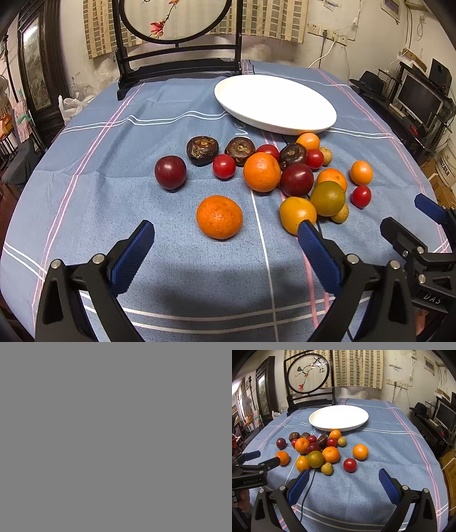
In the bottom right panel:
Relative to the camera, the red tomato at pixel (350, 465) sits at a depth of eighteen centimetres.
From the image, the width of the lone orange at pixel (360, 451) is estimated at four centimetres.
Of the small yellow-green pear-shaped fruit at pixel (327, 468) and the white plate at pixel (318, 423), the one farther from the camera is the white plate.
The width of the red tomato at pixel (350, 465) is three centimetres.
